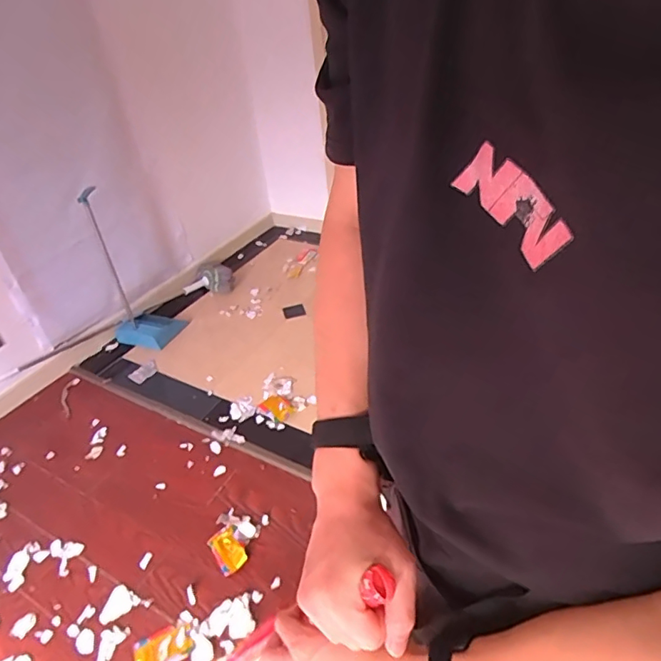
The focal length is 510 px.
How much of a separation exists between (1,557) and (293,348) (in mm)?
1195

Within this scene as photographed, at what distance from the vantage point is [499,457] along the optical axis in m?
0.30

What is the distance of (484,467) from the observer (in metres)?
0.31

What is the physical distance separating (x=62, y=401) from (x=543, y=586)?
209.6 centimetres

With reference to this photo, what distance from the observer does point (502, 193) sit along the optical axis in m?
0.23

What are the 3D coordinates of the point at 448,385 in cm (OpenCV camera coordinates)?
(7.1, 3.3, 30.5)

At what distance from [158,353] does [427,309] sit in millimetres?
2061

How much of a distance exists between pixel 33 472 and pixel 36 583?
1.443 ft

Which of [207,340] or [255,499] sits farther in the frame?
[207,340]

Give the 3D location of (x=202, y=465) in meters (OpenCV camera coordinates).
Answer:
(-0.428, 0.452, 1.692)

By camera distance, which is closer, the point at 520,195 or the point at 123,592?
the point at 520,195

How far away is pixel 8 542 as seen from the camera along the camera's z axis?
1.53m

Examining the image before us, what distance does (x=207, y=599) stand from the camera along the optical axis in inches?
52.06

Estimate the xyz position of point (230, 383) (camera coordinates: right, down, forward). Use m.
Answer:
(-0.397, 0.210, 2.003)

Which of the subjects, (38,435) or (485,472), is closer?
(485,472)

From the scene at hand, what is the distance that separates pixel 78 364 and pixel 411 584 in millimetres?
2160

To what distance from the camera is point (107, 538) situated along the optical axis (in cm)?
150.7

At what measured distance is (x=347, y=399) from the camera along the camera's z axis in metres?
0.41

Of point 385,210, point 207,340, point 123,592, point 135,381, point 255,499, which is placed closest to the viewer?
point 385,210

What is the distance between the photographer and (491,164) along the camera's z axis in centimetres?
22.6

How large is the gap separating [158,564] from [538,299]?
4.912 feet

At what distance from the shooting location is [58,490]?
1.66 m

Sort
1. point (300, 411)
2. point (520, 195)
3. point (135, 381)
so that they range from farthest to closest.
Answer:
point (135, 381) → point (300, 411) → point (520, 195)
